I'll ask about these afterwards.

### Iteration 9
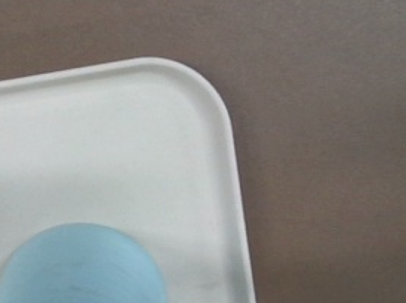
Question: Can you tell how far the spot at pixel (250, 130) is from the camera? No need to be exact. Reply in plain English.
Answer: It's roughly 254 millimetres from the lens.


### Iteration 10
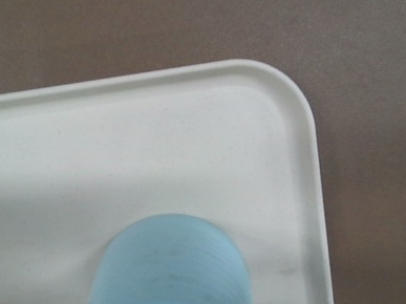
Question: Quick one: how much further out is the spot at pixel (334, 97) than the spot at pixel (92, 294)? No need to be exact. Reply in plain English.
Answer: The spot at pixel (334, 97) sits 44 millimetres further back.

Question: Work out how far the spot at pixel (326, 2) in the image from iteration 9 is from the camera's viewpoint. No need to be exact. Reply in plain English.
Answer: That's 254 millimetres.

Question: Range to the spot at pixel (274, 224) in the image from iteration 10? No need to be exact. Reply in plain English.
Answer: The camera is 194 millimetres from the spot at pixel (274, 224) in the image from iteration 10.

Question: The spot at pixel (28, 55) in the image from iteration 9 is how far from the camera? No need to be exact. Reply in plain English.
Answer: About 234 millimetres from the camera.

